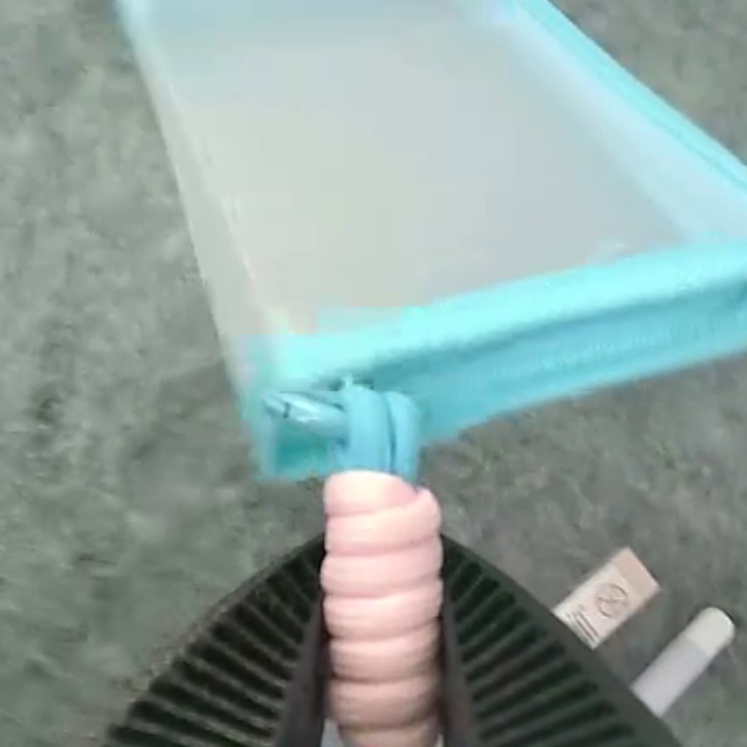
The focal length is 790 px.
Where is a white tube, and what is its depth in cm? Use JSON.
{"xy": [686, 658], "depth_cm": 25.8}
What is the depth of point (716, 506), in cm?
27.5
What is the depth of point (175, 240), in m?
0.265
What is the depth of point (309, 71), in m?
0.247
